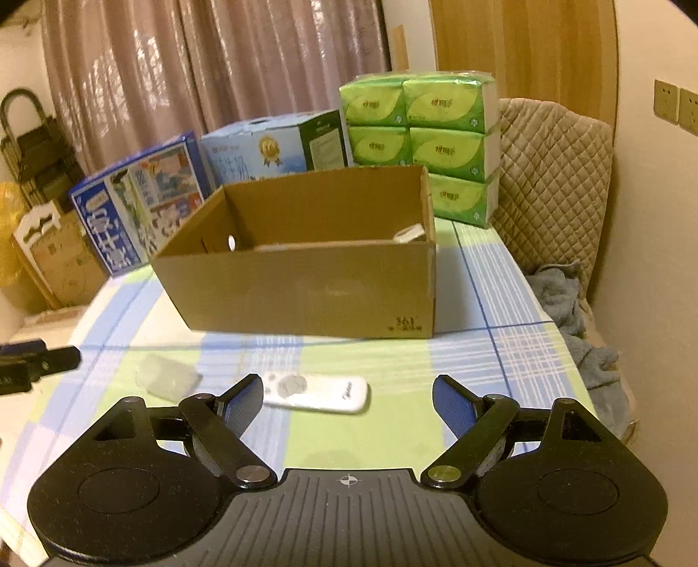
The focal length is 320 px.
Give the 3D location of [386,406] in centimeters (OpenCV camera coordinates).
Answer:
(3.6, 10.2, 30.4)

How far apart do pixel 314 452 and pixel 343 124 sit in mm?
532

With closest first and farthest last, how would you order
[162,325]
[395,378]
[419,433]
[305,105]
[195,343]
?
[419,433] < [395,378] < [195,343] < [162,325] < [305,105]

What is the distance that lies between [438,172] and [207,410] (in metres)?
0.51

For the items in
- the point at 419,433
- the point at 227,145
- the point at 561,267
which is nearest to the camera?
the point at 419,433

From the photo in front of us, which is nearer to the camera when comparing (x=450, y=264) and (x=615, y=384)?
(x=450, y=264)

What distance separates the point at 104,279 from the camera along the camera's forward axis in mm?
1015

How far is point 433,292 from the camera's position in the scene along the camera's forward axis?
313 mm

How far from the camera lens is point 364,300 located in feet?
1.09

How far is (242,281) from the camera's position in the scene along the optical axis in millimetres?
337

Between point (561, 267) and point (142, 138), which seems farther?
point (142, 138)

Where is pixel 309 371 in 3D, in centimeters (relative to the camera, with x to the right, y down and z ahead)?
(-4.3, 7.7, 35.0)

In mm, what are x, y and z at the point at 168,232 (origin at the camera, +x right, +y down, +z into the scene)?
(-358, -138, 568)

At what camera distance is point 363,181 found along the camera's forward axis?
45.1 centimetres

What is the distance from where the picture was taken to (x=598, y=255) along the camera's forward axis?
745mm

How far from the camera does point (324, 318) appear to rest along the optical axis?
14.18 inches

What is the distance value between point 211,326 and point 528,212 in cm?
68.4

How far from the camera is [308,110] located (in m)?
1.27

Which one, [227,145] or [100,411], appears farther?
[227,145]

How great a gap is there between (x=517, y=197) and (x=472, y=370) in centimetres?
49.3

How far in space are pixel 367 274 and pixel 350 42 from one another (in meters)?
1.34

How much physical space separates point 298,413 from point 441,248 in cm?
32.3

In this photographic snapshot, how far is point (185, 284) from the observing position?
0.36 metres
